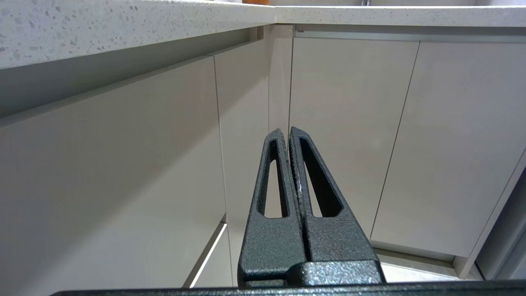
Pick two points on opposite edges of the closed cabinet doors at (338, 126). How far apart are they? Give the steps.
True size ≈ 31.7 cm
Edge pixels: (289, 115), (395, 140)
Apparent size = √((395 − 289)² + (140 − 115)²) = 109 px
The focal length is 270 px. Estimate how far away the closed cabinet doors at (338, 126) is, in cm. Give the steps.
Distance from the camera = focal length × true size ÷ apparent size = 270 × 31.7 ÷ 109 = 78.5 cm
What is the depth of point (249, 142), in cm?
65.1
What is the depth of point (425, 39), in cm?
64.4
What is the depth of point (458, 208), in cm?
82.2
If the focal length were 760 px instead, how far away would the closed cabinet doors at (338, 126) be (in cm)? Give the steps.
Distance from the camera = focal length × true size ÷ apparent size = 760 × 31.7 ÷ 109 = 221.0 cm
